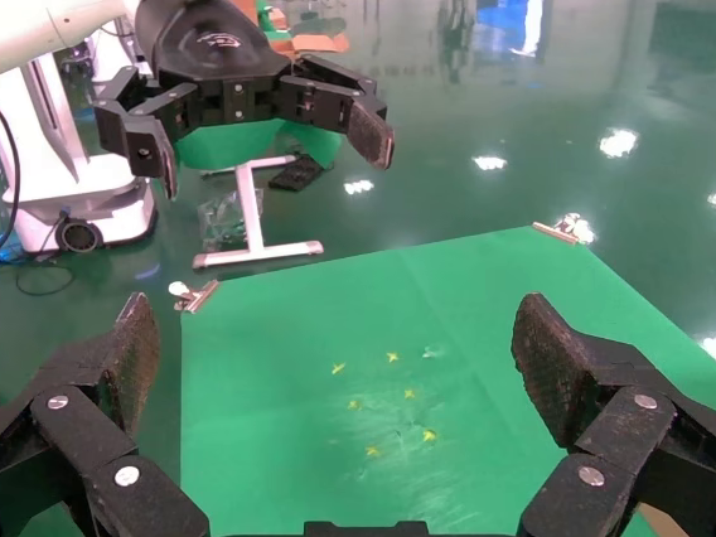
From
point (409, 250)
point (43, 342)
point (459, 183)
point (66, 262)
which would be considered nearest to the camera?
point (409, 250)

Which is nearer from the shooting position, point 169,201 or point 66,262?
point 66,262

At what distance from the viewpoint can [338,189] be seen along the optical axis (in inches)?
98.99

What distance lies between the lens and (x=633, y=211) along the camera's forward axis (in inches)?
87.42

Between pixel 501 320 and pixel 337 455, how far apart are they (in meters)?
0.288

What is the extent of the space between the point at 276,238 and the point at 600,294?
61.92 inches

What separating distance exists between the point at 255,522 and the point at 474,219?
1894 mm

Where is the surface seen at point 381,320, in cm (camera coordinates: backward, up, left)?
(-71.6, -6.8, -2.8)

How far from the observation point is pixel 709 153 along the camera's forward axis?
2.615 metres

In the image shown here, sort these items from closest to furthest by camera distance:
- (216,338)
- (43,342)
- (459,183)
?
(216,338)
(43,342)
(459,183)

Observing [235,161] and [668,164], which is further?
[668,164]

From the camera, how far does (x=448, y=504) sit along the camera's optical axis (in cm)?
49.9

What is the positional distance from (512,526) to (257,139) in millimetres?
1496

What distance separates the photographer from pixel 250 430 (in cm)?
56.7

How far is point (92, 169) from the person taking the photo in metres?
2.230

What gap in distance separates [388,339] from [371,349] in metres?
0.028

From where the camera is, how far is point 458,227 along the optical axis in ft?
7.234

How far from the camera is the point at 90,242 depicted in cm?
215.2

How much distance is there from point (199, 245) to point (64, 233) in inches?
21.26

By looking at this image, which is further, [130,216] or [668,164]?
[668,164]

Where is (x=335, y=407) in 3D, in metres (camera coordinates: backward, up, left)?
(-0.594, -0.151, 0.025)

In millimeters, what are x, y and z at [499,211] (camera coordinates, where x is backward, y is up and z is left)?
(-2280, 229, -560)

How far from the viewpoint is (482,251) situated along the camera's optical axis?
848mm
